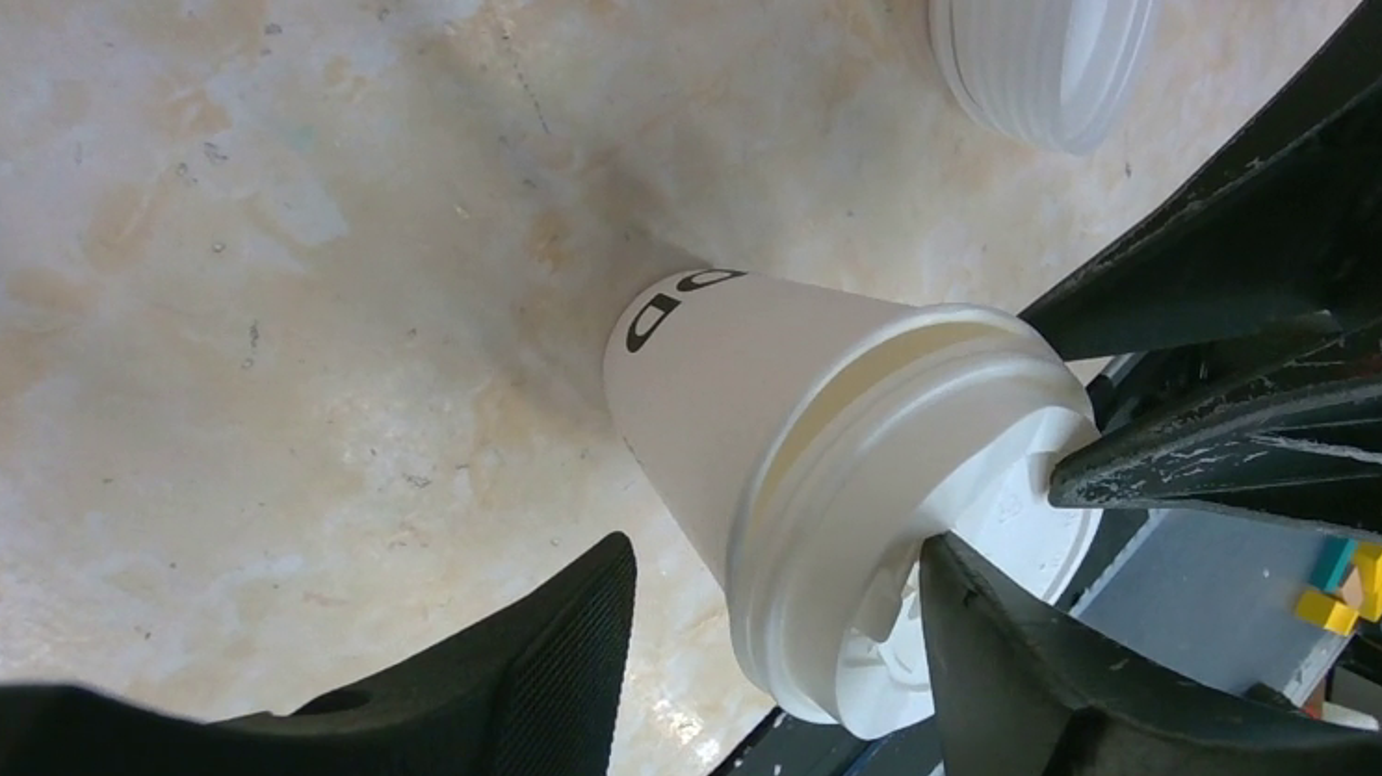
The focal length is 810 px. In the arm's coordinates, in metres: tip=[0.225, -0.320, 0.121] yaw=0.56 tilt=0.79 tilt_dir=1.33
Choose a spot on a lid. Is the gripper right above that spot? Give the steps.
Lid: pixel (1039, 56)
Spot straight below the gripper: (776, 549)
Error right in the picture ≈ 0.132 m
Error up in the picture ≈ 0.096 m
Picture right, in the arm's axes = (cos(yaw), sin(yaw)) = (cos(0.56), sin(0.56)) = (0.847, 0.531)
Picture up, in the arm's axes = (-sin(yaw), cos(yaw)) = (-0.531, 0.847)
Move = error right × picture right + error up × picture up = 0.132 × (0.847, 0.531) + 0.096 × (-0.531, 0.847) = (0.061, 0.151) m
New position = tip + move = (0.225, -0.320) + (0.061, 0.151) = (0.286, -0.169) m
Distance to move = √(0.061² + 0.151²) = 0.163 m
Lined up (within 0.02 m)? 0.163 ≥ 0.02, so no
